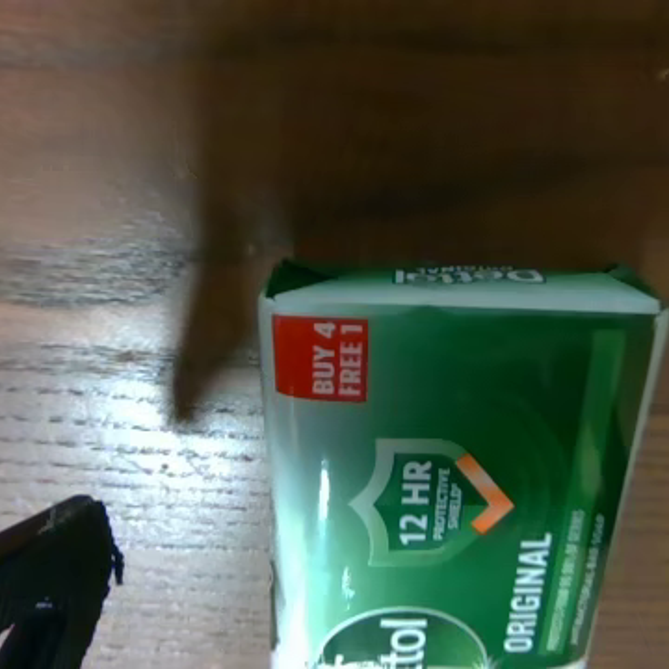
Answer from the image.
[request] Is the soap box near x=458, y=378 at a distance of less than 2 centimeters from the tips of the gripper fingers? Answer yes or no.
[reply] no
